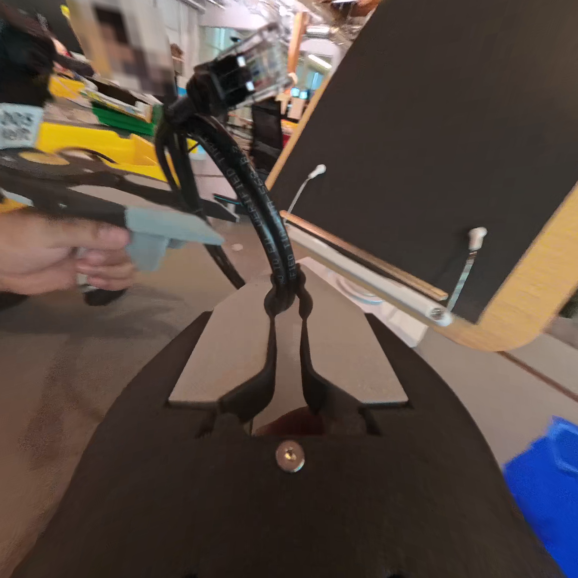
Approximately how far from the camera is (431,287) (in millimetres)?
247

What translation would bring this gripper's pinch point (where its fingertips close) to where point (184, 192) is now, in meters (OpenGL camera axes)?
(-0.073, 0.054, -0.019)

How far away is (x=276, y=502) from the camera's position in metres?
0.043

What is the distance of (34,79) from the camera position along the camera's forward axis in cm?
16.0

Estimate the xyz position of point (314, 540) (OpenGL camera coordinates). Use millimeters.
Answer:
(4, -41, -40)

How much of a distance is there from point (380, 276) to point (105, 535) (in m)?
0.253

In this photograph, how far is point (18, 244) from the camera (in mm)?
164

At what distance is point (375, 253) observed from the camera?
0.271 metres

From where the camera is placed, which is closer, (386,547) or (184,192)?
(386,547)

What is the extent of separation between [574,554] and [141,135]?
4.343 feet

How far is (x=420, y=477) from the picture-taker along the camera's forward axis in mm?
47

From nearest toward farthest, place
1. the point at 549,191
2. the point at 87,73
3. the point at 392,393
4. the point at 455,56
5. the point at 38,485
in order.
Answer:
the point at 392,393, the point at 38,485, the point at 549,191, the point at 455,56, the point at 87,73

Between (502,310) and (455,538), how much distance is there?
254 millimetres

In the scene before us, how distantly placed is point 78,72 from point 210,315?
1987mm

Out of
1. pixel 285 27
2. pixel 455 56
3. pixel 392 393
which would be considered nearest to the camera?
pixel 392 393

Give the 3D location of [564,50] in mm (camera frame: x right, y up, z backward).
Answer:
(267, 231, -235)

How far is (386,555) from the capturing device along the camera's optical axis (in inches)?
1.50

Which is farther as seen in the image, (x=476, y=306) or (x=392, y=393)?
(x=476, y=306)

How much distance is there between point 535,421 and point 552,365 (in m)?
0.161

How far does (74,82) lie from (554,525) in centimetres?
195.9

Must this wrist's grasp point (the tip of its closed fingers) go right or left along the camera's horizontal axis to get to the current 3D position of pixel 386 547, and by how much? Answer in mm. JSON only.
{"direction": "right", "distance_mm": 16}

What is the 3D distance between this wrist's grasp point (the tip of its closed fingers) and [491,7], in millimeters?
385

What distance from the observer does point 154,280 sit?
0.306m

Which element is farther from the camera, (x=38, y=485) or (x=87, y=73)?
(x=87, y=73)

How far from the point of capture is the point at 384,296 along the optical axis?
26.6cm

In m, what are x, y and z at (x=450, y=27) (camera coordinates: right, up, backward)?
(0.184, 0.298, -0.277)

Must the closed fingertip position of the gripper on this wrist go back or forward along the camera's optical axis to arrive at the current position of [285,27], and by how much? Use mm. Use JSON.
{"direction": "forward", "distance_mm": 4746}
